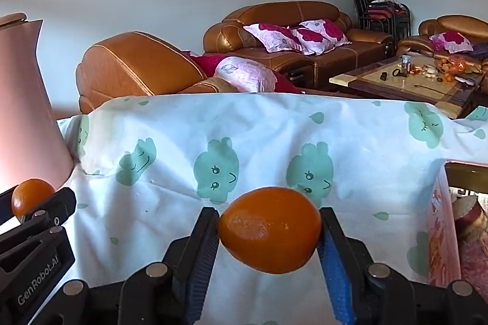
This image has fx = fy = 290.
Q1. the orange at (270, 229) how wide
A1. 1.4 inches.

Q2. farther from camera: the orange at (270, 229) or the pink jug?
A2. The pink jug.

